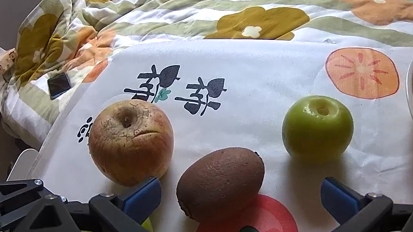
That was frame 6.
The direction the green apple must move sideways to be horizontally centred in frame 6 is left.
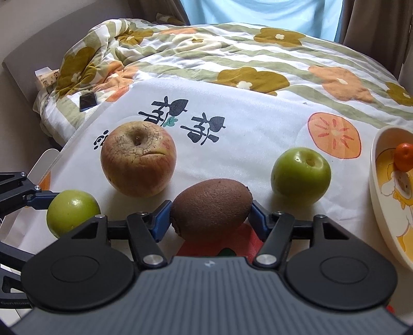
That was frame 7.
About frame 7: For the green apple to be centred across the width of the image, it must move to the left.
